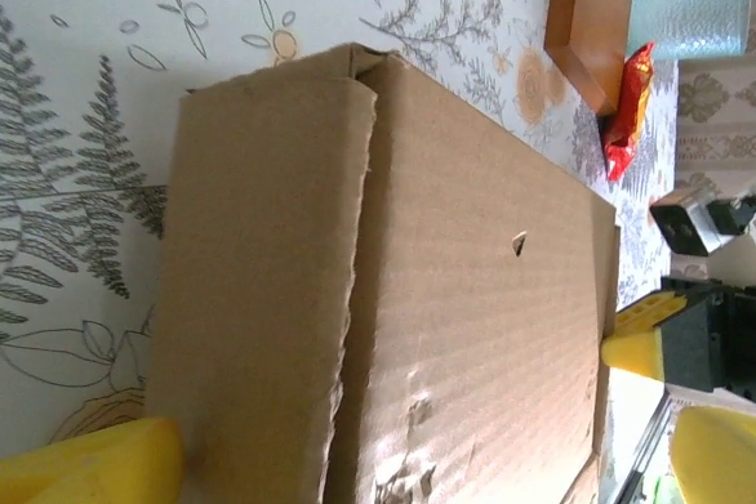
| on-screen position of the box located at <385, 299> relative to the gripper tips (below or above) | Above. |
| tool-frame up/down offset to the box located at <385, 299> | Up 2.5 centimetres. |
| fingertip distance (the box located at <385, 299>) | 2.8 centimetres. |
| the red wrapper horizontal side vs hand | Right. |
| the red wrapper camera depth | 41.6 centimetres. |
